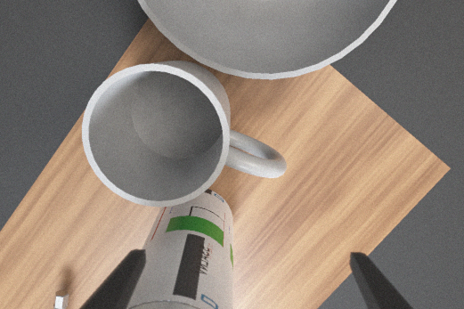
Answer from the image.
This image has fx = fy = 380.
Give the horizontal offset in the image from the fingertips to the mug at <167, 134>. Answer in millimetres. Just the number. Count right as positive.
-53

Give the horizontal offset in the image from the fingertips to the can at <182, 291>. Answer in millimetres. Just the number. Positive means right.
-26

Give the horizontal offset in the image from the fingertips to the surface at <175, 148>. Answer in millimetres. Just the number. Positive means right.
-49

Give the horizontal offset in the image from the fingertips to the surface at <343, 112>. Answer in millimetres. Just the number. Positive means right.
65

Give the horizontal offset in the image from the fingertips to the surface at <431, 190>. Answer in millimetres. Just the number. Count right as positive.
134

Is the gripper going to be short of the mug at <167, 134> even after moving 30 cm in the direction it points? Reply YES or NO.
NO

